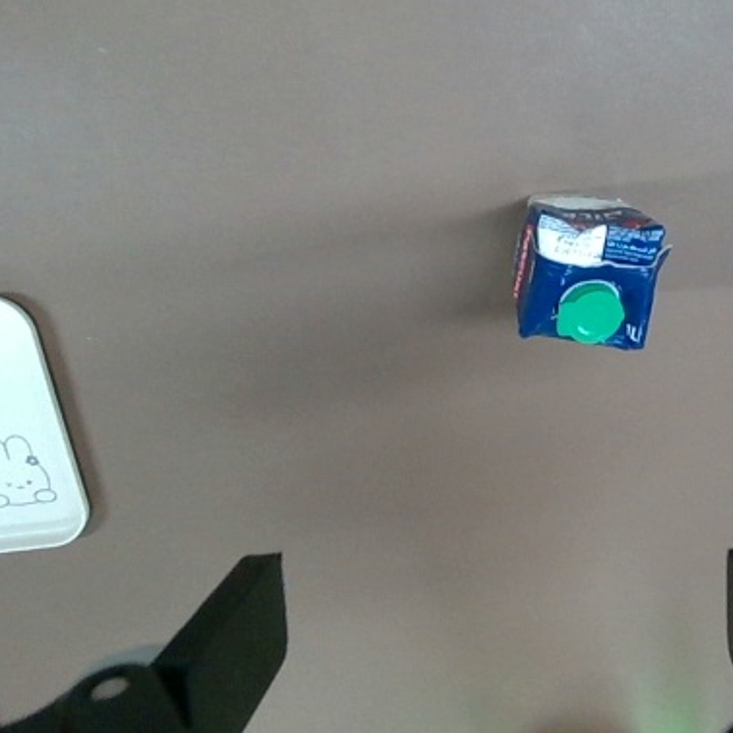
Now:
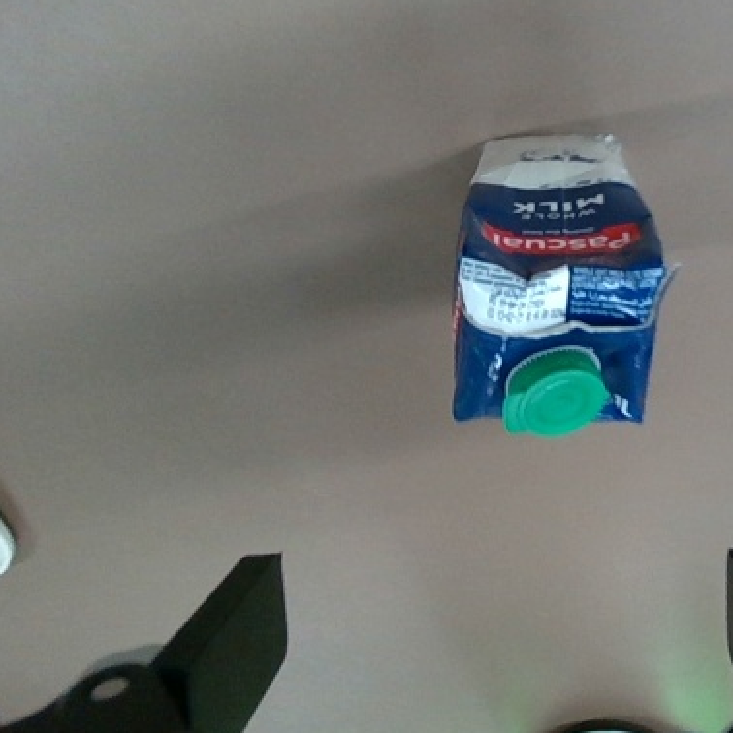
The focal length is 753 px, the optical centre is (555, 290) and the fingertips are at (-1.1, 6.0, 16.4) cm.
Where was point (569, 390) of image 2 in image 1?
[599, 308]
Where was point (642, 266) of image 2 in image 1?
[651, 228]
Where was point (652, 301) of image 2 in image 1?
[656, 252]
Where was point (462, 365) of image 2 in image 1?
[530, 292]
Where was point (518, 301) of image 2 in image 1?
[575, 241]
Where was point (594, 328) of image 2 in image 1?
[619, 265]
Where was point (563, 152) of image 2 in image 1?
[591, 195]
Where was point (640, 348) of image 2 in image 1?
[646, 289]
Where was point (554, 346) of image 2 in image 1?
[592, 278]
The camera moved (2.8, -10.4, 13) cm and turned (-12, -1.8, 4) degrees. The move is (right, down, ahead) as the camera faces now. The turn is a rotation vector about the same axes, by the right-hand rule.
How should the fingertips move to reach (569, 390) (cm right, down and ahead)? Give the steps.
Same point in image 1: (599, 308)
Lens distortion: small
Without the rotation = (599, 308) rotated by (12, 1.8, -4) degrees = (619, 145)
Disparity in y = 145 - 390 = -245 px
Pixels from centre = 145 - 290 = -145 px
Depth = (focal length * move down - pixels from centre * move ahead) / disparity = (753 * (-10.4) - (-145) * 13) / (-245) = (-7831.2 - (-1885)) / (-245) = -5946.2 / (-245) = 24.3 cm
Right of the camera = (x - centre x) * depth / focal length = (569 - 555) * 24.3 / 753 = 0.5 cm
Down from the camera = (y - centre y) * depth / focal length = (390 - 290) * 24.3 / 753 = 3.2 cm
From the fingertips = (right, down, depth) - fingertips = (0.5, 3.2, 24.3) - (-1.1, 6.0, 16.4) = (1.6, -2.8, 7.9) cm
Is that point where the fingertips would close? no
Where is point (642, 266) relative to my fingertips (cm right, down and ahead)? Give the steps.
Same point in image 1: (651, 228)
Lens distortion: small
Without the rotation = (651, 228) rotated by (12, 1.8, -4) degrees = (669, 56)
Disparity in y = 56 - 266 = -210 px
Pixels from centre = 56 - 290 = -234 px
Depth = (focal length * move down - pixels from centre * move ahead) / disparity = (753 * (-10.4) - (-234) * 13) / (-210) = (-7831.2 - (-3042)) / (-210) = -4789.2 / (-210) = 22.8 cm
Right of the camera = (x - centre x) * depth / focal length = (642 - 555) * 22.8 / 753 = 2.6 cm
Down from the camera = (y - centre y) * depth / focal length = (266 - 290) * 22.8 / 753 = -0.7 cm
From the fingertips = (right, down, depth) - fingertips = (2.6, -0.7, 22.8) - (-1.1, 6.0, 16.4) = (3.7, -6.7, 6.4) cm
Is that point where the fingertips would close? no
